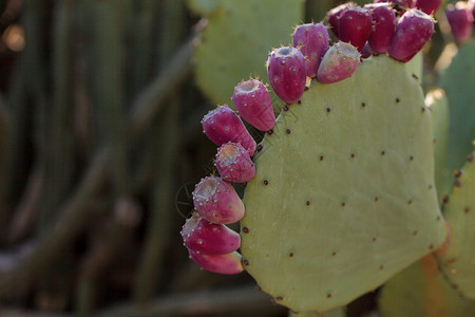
For my depth test, please say which of the spot at pixel (443, 234) and the spot at pixel (310, 149) is the farther object. Answer in a sentence.

Checking the spot at pixel (443, 234) against the spot at pixel (310, 149), the farther from the camera turns out to be the spot at pixel (443, 234).

At what distance from the camera does the magenta prickly pear fruit at (209, 237) appear? (Unit: cm) Answer in a sentence.

The distance from the camera to the magenta prickly pear fruit at (209, 237) is 94.1cm.

For this image, is the spot at pixel (208, 245) less than 60cm away from the camera?

nope

